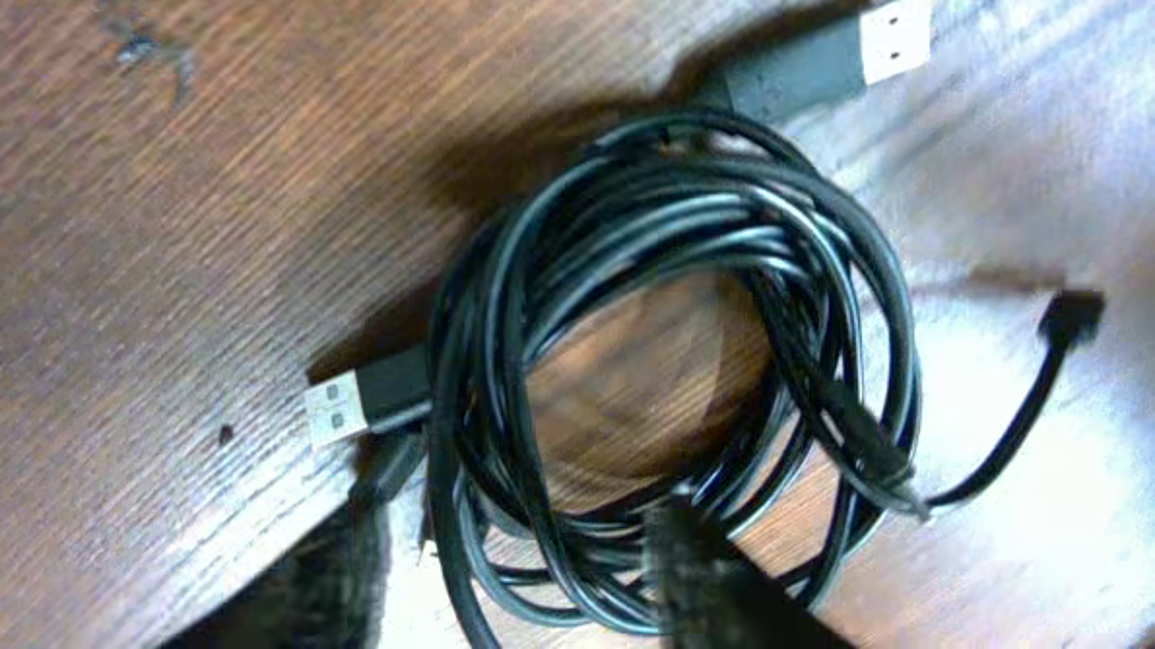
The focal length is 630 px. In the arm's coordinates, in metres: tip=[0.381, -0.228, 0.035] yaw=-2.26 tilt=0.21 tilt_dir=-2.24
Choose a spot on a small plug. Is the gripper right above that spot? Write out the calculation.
Small plug: at (1074, 313)
Where the gripper would land: (514, 467)
Gap right in the image ≈ 0.152 m
Gap up in the image ≈ 0.001 m
Image right, in the arm's axes = (cos(yaw), sin(yaw)) = (cos(-2.26), sin(-2.26)) = (-0.636, -0.772)
Image up, in the arm's axes = (-sin(yaw), cos(yaw)) = (0.772, -0.636)
Move = gap right × image right + gap up × image up = 0.152 × (-0.636, -0.772) + 0.001 × (0.772, -0.636) = (-0.096, -0.118) m
New position = tip + move = (0.381, -0.228) + (-0.096, -0.118) = (0.285, -0.346) m
Distance to move = √((-0.096)² + (-0.118)²) = 0.152 m
Lined up (within 0.02 m)? 0.152 ≥ 0.02, so no
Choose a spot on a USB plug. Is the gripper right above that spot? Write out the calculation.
USB plug: at (891, 37)
Where the gripper would land: (514, 467)
Gap right in the image ≈ 0.075 m
Gap up in the image ≈ 0.066 m
Image right, in the arm's axes = (cos(yaw), sin(yaw)) = (cos(-2.26), sin(-2.26)) = (-0.636, -0.772)
Image up, in the arm's axes = (-sin(yaw), cos(yaw)) = (0.772, -0.636)
Move = gap right × image right + gap up × image up = 0.075 × (-0.636, -0.772) + 0.066 × (0.772, -0.636) = (0.003, -0.100) m
New position = tip + move = (0.381, -0.228) + (0.003, -0.100) = (0.384, -0.328) m
Distance to move = √(0.003² + (-0.100)²) = 0.100 m
Lined up (within 0.02 m)? 0.100 ≥ 0.02, so no
